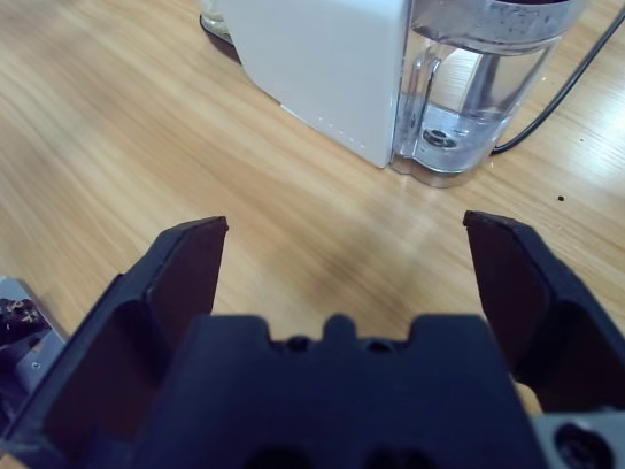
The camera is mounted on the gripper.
How far into the scene is the spot at (251, 441), counting from the camera?
0.043 meters
Does the spot at (315, 261) appear deeper in the image than the spot at (522, 246)? Yes or no?
yes
Give me the range from the camera to the spot at (16, 16).
0.457 meters
does the spot at (585, 36) exceed 0.1 meters in distance from the camera
Yes or no?
yes
Work out how far the spot at (328, 28) is from the camera's viewpoint.
0.205 meters
Looking at this photo, what's the depth of the spot at (510, 24)?
0.141 meters
